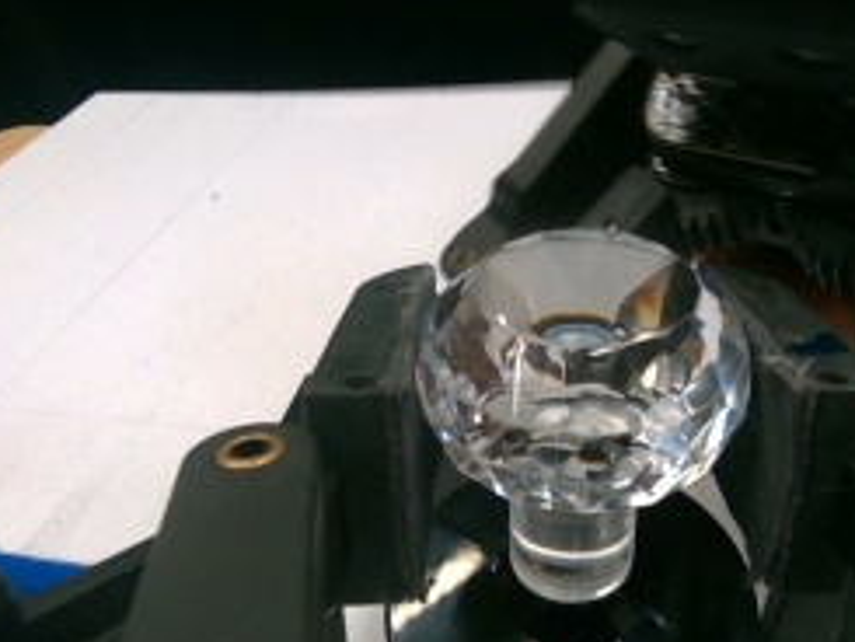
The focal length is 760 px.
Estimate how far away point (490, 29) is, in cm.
76.9
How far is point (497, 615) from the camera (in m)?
0.11
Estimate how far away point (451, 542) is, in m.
0.12
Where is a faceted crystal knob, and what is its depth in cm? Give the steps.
Position in the image: (581, 378)
Endpoints: (467, 471), (733, 318)
Size in pixels = √((733 − 467)² + (471 − 318)²) = 307 px
True size ≈ 3.4 cm
Depth = focal length × true size ÷ size in pixels = 760 × 3.4 ÷ 307 = 8.4 cm
